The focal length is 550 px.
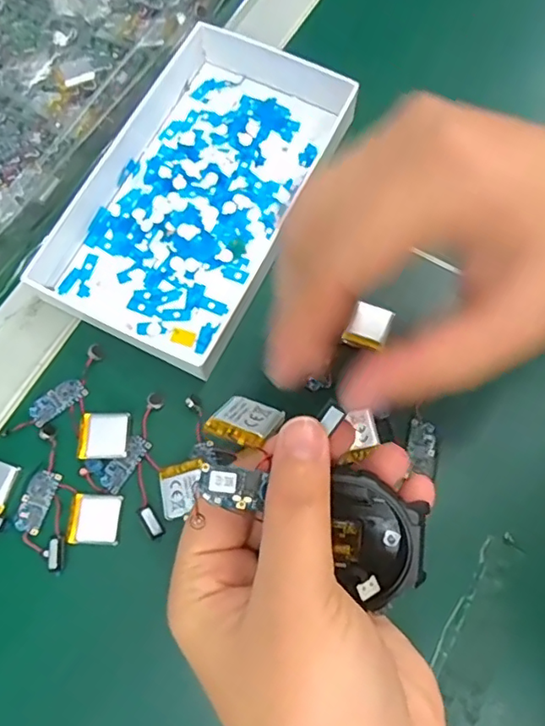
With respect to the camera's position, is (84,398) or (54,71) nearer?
(84,398)

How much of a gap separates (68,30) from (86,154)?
0.283ft

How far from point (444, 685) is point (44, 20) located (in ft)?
1.366

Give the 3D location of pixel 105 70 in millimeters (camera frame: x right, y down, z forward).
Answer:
(-97, -170, 321)

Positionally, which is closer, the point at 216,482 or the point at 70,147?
the point at 216,482

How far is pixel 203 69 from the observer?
32.3 centimetres

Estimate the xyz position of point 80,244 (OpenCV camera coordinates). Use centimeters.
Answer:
(-10.1, -6.2, 29.0)

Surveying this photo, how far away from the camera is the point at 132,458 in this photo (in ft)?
0.846

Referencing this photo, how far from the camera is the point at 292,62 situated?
0.970ft

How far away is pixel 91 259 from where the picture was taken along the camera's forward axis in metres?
0.288

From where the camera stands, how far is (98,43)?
1.072 ft

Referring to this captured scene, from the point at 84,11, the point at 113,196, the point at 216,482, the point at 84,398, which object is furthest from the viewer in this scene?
the point at 84,11

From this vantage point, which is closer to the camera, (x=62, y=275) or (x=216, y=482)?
(x=216, y=482)

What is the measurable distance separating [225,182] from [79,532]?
19.0 centimetres

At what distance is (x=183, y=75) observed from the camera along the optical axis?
1.027ft

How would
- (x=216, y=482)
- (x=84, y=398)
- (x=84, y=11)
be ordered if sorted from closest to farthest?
(x=216, y=482), (x=84, y=398), (x=84, y=11)

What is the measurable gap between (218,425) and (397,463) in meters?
0.061

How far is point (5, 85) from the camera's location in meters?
0.323

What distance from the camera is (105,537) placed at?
0.245 metres

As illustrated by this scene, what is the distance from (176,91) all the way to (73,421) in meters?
0.192

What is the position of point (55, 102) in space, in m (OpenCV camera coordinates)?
(-0.124, -0.149, 0.316)

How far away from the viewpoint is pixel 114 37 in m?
0.326

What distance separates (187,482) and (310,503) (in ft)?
0.335
